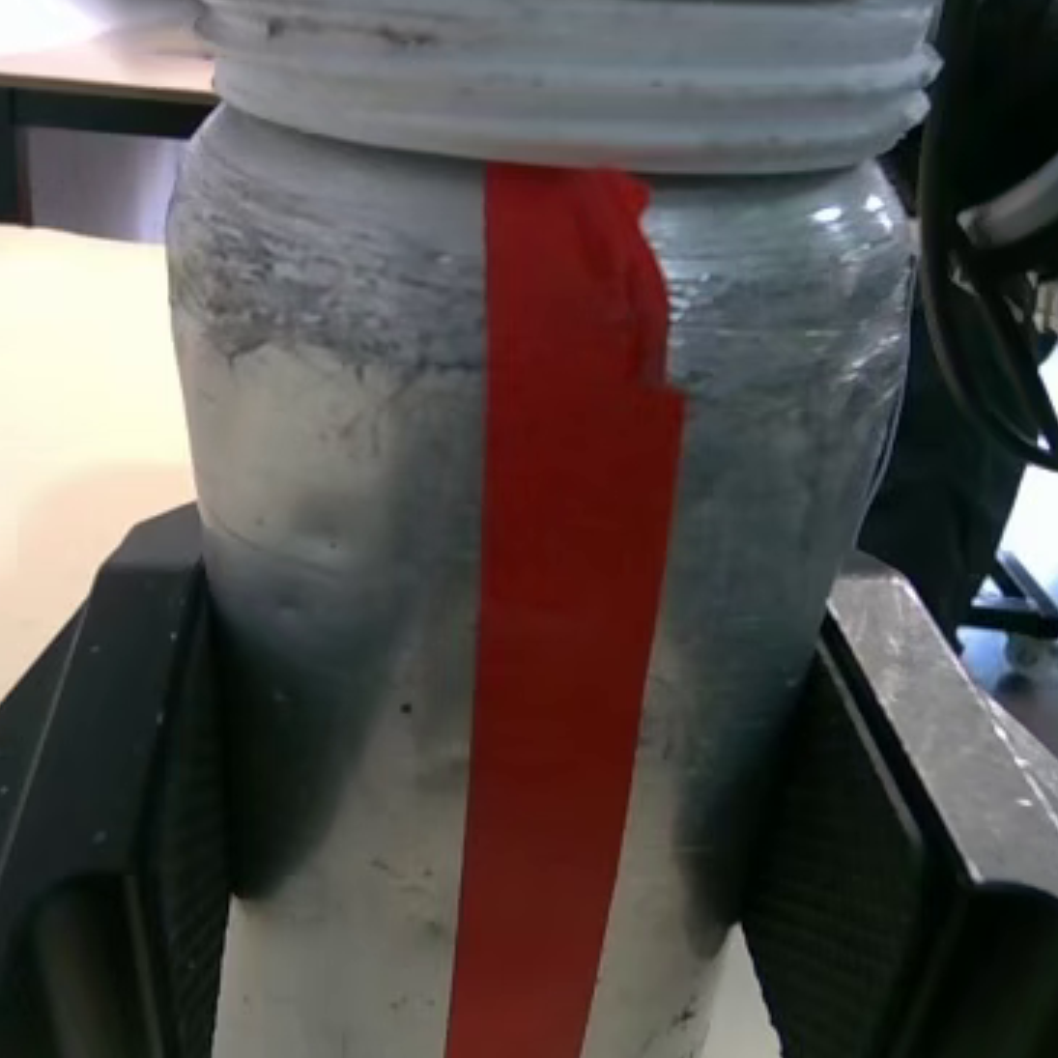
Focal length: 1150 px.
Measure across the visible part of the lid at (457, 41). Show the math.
Physical size: about 3.9 cm
Opposite edges: (201, 24), (930, 73)
Size in the image = sqrt((930 - 201)^2 + (73 - 24)^2) = 731 px
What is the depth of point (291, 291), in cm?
6.0
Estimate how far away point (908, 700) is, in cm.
6.6
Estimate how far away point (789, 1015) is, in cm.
7.3
